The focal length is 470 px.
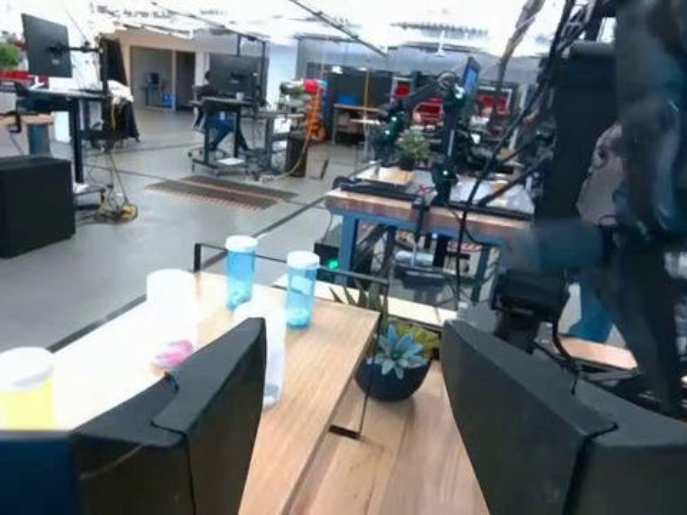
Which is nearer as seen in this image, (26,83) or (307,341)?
(307,341)

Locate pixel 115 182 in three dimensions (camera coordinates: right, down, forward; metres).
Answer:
(-2.269, -0.746, 4.488)

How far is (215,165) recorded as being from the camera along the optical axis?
563.8 centimetres

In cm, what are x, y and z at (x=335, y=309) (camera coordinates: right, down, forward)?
(-0.8, 5.0, 44.7)

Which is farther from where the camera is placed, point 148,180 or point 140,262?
point 148,180

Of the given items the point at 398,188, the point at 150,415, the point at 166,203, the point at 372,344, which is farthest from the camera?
the point at 166,203

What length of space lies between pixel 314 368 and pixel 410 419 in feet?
0.788

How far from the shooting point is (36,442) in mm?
33

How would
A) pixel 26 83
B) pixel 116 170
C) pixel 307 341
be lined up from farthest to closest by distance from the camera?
1. pixel 116 170
2. pixel 26 83
3. pixel 307 341

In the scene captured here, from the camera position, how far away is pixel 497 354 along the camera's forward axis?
0.087 m

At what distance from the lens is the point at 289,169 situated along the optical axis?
5.563 meters

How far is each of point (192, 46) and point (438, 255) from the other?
3.797 metres

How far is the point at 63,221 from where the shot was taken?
3.206 m

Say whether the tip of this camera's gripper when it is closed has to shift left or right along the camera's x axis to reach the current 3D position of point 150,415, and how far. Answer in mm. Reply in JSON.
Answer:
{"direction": "left", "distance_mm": 30}

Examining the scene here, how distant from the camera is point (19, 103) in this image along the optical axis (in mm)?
3365

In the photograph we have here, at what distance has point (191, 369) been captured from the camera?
75 millimetres

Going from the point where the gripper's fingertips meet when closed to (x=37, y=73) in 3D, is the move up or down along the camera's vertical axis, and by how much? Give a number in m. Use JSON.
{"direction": "up", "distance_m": 1.443}

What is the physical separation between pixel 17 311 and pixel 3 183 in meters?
0.983

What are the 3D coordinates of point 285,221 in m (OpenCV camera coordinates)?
(-0.536, -0.334, 4.243)

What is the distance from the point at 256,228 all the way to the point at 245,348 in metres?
3.991

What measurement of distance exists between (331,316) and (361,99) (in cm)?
473.9

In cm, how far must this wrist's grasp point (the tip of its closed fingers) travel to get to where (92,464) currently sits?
7.9

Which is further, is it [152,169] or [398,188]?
[152,169]

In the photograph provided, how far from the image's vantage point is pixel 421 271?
2687mm

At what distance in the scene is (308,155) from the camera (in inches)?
216.61

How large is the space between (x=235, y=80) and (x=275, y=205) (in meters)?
1.506

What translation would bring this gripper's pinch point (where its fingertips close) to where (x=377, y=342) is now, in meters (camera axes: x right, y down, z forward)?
(0.032, 0.075, 0.409)
